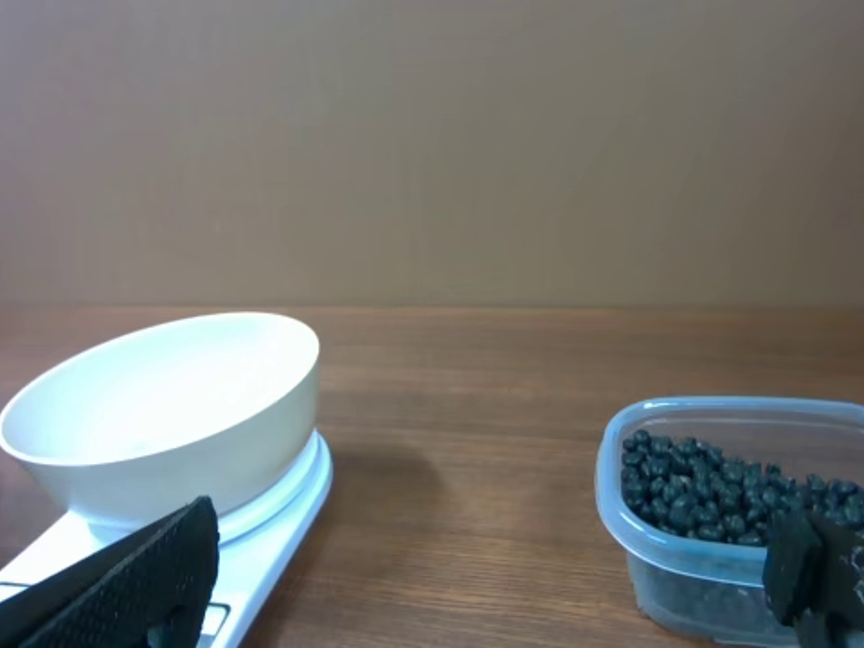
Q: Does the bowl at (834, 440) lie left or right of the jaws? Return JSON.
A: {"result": "right"}
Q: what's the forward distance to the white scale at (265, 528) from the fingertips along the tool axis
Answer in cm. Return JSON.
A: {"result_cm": 18}
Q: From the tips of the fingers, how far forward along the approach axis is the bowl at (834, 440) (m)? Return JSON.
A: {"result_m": 0.19}
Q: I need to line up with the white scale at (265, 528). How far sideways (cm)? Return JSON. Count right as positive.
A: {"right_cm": -13}
